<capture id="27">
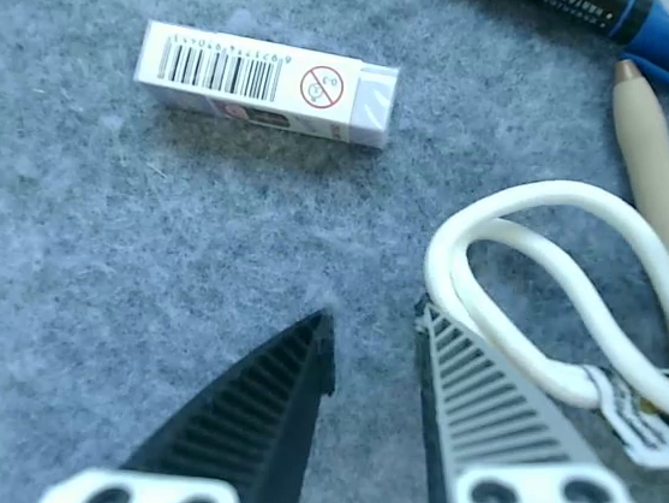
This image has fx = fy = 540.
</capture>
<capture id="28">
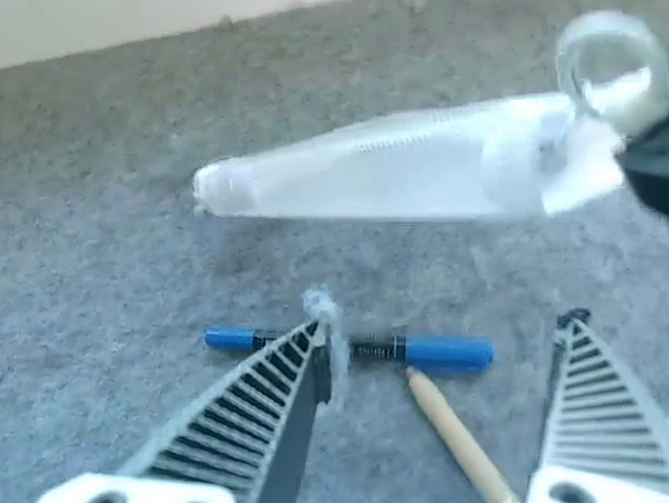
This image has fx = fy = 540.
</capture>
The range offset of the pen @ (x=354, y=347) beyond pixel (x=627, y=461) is 19.2 cm.
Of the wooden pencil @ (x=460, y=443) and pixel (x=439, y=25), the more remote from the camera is pixel (x=439, y=25).
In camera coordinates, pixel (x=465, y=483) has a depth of 23.2 cm.
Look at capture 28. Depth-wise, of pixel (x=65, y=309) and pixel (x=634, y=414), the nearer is pixel (x=634, y=414).
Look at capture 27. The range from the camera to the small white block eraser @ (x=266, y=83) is 12.3 cm.
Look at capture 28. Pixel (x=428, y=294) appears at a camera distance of 28.6 cm.
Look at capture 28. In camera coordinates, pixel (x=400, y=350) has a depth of 26.7 cm.
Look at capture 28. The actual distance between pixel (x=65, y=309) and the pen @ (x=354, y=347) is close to 16.1 cm.
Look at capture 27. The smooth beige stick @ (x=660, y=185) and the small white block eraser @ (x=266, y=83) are 10.0 cm apart.
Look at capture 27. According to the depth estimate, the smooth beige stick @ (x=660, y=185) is 13.4 cm from the camera.
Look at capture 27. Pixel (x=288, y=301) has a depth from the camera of 13.8 cm.
